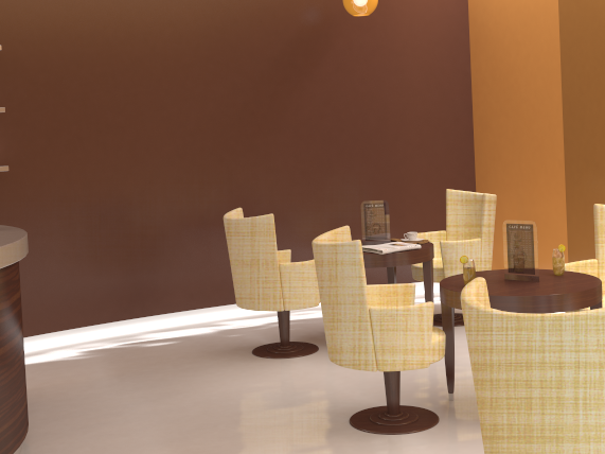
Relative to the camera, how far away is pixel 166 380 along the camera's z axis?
615 centimetres

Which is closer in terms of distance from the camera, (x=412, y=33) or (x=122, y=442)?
(x=122, y=442)

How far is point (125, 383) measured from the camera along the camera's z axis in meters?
6.13

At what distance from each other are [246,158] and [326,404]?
3.15 m

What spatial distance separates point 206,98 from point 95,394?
2928mm

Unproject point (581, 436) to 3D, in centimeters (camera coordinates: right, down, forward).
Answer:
(83, 62, 283)

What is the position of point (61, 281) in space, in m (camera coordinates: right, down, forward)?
(-1.87, 0.42, 7.35)

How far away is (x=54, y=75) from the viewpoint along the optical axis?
23.6ft

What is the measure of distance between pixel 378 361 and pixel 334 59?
165 inches

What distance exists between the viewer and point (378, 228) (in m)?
7.03

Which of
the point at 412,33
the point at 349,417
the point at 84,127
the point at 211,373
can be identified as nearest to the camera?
the point at 349,417

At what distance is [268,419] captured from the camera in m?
5.22

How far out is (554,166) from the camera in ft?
24.7

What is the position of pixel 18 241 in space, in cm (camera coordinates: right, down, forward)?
(-139, 7, 461)

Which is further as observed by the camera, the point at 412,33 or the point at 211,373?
the point at 412,33

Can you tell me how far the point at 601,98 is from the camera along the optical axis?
6.86 metres

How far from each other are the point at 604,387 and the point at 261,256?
3783 millimetres

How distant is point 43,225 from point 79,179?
452 millimetres

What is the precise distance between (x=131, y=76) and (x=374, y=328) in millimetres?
3756

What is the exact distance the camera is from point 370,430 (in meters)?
4.93

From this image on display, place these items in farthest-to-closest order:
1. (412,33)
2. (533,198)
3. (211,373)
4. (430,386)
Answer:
(412,33)
(533,198)
(211,373)
(430,386)

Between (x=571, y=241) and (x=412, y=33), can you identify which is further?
(x=412, y=33)

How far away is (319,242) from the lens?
489cm
